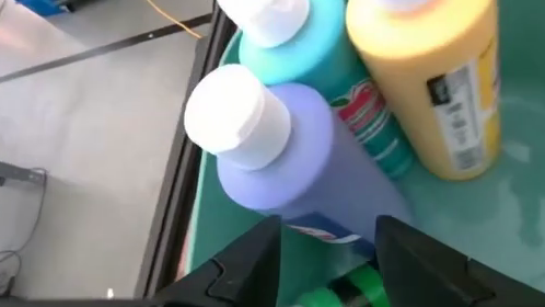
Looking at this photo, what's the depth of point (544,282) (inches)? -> 6.8
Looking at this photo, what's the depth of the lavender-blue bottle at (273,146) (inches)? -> 4.3
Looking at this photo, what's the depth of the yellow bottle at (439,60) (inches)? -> 4.6
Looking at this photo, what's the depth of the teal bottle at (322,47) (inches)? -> 5.1
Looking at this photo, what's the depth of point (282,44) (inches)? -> 5.3
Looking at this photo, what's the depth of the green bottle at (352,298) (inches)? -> 7.1
